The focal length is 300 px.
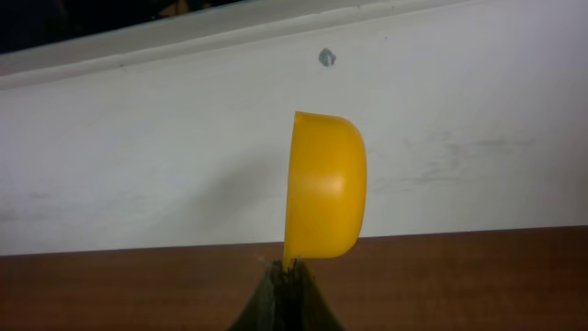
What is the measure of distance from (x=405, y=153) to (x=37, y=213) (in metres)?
0.665

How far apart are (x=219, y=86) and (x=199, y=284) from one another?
1.165 ft

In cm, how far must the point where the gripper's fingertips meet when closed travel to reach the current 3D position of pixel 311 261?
44.2

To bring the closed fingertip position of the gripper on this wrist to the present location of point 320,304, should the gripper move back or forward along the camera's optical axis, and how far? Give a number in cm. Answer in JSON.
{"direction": "back", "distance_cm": 3.0}

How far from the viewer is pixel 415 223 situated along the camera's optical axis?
0.499m

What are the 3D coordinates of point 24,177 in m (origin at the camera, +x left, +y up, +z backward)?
(0.447, -0.021, -0.494)

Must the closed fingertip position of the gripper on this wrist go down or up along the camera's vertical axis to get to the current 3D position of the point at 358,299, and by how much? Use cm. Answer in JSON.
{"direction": "down", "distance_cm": 16.9}

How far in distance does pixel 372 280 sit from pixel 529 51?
363mm

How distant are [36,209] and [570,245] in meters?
0.906

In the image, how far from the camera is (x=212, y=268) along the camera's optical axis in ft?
1.787

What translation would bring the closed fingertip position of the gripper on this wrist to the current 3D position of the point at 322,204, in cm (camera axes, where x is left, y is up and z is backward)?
(-1.1, 2.2, -0.6)

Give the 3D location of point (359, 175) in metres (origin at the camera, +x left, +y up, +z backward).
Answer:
(-0.024, -0.004, -0.106)

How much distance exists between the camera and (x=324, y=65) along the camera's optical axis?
33.0 cm

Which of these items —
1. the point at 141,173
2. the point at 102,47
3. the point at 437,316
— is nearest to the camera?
the point at 102,47

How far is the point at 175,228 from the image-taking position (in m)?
0.558

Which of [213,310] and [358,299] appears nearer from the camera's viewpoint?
[358,299]

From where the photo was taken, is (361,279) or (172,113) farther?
(361,279)

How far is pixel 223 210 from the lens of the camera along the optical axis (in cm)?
51.2

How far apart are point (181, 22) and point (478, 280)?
0.540 m

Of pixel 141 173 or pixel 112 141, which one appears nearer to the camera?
pixel 112 141

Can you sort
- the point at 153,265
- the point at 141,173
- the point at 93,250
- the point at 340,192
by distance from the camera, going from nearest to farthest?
the point at 340,192
the point at 141,173
the point at 153,265
the point at 93,250

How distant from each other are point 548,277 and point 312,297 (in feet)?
1.720

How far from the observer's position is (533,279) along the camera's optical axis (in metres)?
0.425

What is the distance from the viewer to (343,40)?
0.312 meters

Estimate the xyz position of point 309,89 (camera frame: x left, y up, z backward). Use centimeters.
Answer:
(-2.1, 8.9, -35.1)

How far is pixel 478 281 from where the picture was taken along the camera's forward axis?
43.7cm

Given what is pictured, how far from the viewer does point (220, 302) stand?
0.493m
